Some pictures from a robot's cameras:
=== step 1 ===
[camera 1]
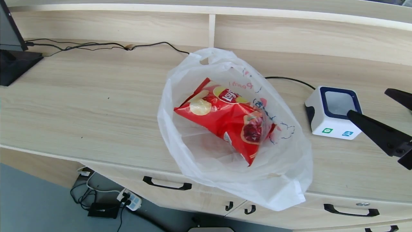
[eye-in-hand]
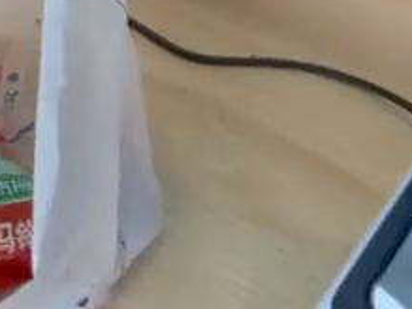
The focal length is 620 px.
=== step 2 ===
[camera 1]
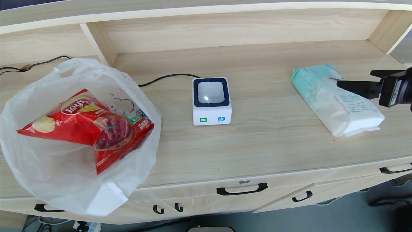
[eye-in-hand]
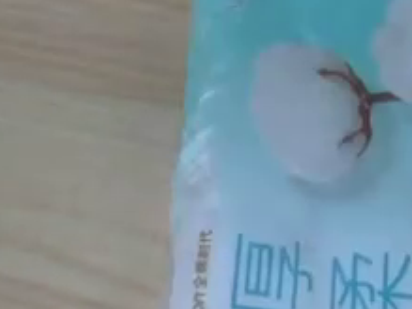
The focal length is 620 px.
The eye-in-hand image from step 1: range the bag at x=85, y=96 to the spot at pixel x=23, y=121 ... 12.8 cm
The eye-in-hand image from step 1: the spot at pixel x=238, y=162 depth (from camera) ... 34.7 cm
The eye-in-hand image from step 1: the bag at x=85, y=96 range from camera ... 23.9 cm
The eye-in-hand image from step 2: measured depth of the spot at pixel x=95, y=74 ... 28.6 cm
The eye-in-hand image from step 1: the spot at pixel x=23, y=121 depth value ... 35.2 cm
